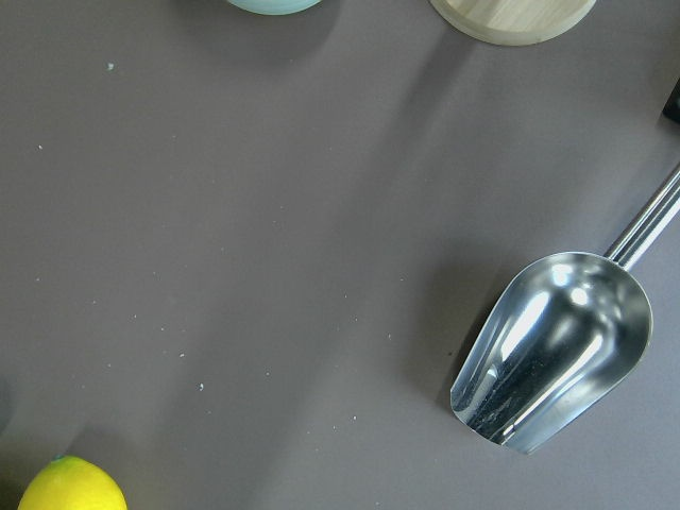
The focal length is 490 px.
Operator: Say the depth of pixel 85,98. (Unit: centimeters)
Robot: About 38.1 cm.
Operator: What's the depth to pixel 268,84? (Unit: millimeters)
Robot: Looks like 381 mm.
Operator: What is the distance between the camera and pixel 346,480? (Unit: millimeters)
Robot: Somewhere near 352 mm.
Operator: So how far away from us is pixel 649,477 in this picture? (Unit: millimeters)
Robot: Close to 351 mm.
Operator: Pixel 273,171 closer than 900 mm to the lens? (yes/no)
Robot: Yes.
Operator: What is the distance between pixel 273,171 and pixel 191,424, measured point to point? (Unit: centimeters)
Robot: Roughly 19.6 cm in a straight line.
